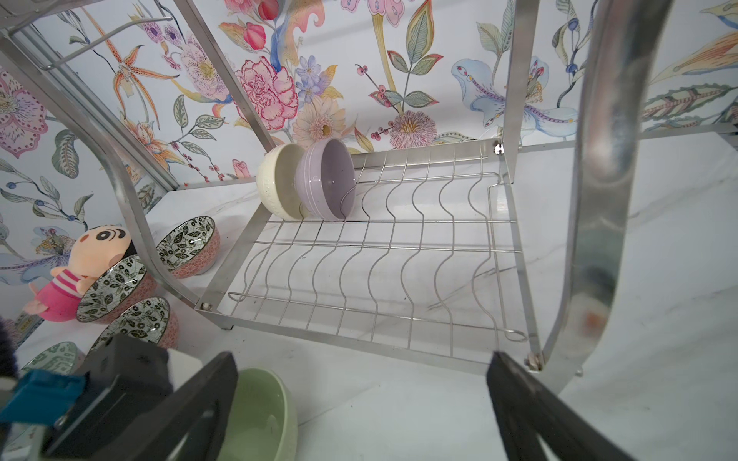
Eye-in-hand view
The plain cream ceramic bowl seen at (x=275, y=175) is, relative to the gripper in this image, on the left.
Left/right direction to push the pale green bowl seen at (x=262, y=418) to the dish rack seen at (x=426, y=298): right.
To line up with the gripper, the lilac bowl seen at (x=324, y=175) must be moved to the right in this image.
the on-screen vertical direction for getting the plain cream ceramic bowl seen at (x=275, y=175) to the dish rack seen at (x=426, y=298) is down
